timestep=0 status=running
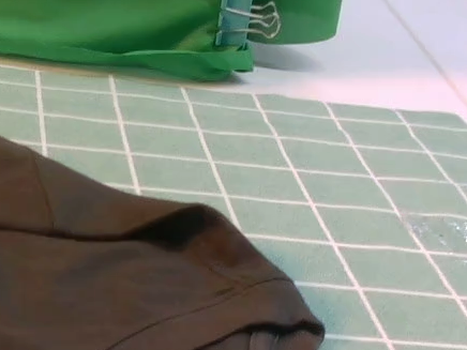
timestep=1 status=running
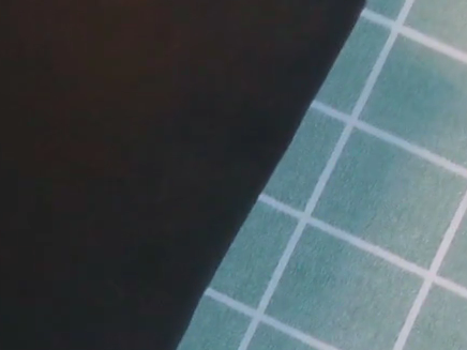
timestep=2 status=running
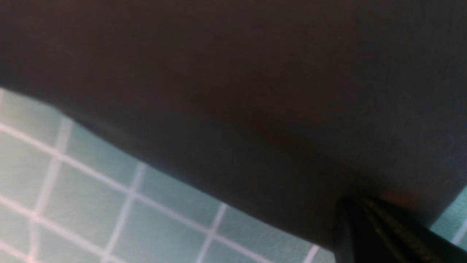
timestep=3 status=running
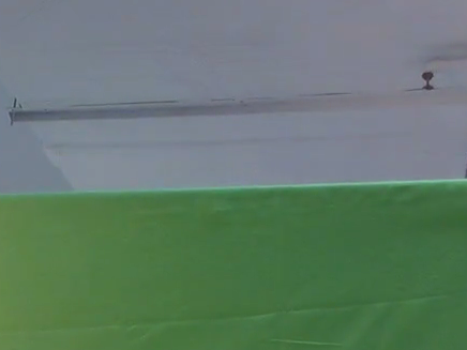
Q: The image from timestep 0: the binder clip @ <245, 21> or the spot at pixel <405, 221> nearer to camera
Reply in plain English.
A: the spot at pixel <405, 221>
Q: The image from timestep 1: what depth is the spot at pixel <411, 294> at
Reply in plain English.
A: Depth: 0.344 m.
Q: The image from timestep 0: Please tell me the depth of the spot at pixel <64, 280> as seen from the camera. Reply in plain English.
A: The spot at pixel <64, 280> sits about 0.389 m away.
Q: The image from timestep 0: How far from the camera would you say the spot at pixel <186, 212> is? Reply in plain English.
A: Estimated at 0.425 m.
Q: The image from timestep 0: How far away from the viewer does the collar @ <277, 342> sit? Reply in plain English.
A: It's about 0.379 m away.
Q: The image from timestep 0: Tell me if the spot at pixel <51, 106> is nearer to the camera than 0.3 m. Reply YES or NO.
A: NO
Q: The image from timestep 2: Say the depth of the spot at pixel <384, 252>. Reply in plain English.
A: 0.084 m.
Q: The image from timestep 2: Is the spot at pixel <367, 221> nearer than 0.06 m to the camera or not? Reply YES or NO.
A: NO
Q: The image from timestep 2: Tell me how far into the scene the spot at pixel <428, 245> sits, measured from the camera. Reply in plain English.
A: The spot at pixel <428, 245> sits about 0.080 m away.
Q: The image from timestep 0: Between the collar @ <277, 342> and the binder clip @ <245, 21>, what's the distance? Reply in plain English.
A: About 0.309 m, straight-line.
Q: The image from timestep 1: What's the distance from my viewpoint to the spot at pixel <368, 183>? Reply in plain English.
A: Estimated at 0.351 m.
